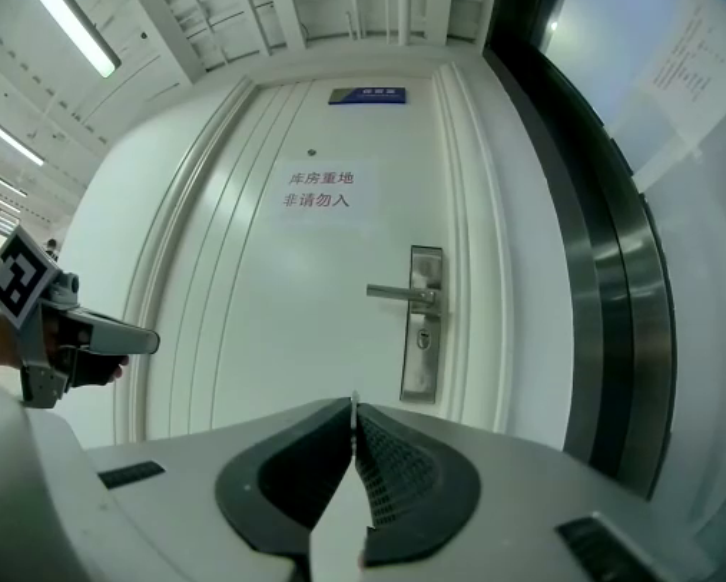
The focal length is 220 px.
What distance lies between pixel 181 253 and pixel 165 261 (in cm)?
5.8

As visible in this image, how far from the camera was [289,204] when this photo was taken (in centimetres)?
55.3

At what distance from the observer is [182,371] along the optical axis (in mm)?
453

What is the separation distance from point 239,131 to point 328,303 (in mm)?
821

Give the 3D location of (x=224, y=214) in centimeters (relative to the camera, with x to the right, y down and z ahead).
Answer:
(-41.9, -23.3, 56.9)

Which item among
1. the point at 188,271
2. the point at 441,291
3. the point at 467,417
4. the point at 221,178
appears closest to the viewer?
the point at 467,417

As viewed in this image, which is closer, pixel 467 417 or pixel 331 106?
pixel 467 417

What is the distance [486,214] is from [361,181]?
0.33 metres

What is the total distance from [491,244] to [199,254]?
764 millimetres

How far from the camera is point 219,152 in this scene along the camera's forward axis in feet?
2.16

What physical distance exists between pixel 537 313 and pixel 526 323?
4.1 centimetres

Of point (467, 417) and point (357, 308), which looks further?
point (357, 308)

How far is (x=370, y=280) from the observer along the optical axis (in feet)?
1.57

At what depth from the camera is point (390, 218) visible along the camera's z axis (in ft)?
1.70

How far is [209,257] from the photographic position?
533 millimetres

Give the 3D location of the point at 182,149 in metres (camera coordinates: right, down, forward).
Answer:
(-0.742, -0.584, 0.641)

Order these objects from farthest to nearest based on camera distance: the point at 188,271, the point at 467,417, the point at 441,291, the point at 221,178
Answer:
the point at 221,178 → the point at 188,271 → the point at 441,291 → the point at 467,417

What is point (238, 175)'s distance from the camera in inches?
24.00

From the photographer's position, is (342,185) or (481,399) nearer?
(481,399)

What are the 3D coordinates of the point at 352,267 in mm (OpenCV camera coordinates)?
(-23, -54, 491)

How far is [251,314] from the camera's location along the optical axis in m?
0.48

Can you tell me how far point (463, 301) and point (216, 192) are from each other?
0.79 metres

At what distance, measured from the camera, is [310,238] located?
1.704 ft
